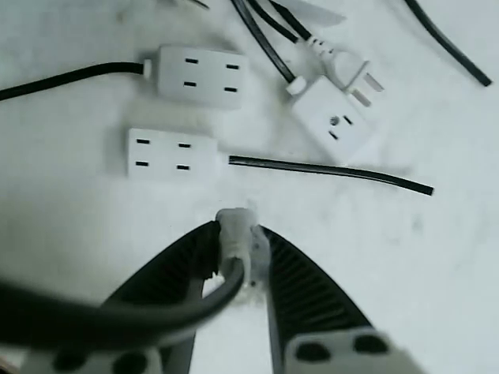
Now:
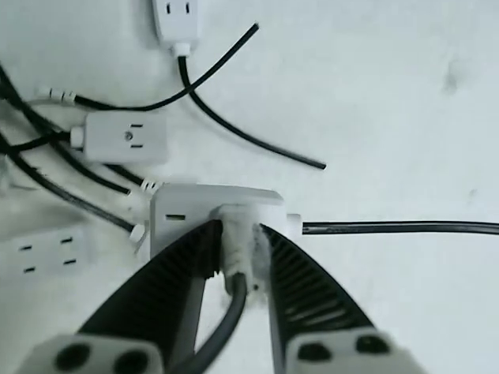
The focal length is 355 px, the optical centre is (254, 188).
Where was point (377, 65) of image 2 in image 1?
out of view
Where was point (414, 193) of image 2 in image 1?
out of view
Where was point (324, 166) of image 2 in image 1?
[488, 83]
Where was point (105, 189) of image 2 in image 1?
[269, 33]
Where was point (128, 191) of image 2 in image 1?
[296, 40]
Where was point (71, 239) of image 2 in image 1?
[235, 68]
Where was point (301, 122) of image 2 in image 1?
[481, 29]
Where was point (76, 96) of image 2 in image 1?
out of view
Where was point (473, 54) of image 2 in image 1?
out of view
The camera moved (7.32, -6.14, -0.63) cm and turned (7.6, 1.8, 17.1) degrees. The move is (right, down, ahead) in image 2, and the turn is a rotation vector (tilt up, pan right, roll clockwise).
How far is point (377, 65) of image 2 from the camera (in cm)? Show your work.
Same point in image 1: out of view, so can't triangulate
Depth: about 26.4 cm
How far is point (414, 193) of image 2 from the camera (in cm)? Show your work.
Same point in image 1: out of view, so can't triangulate
Depth: about 26.6 cm
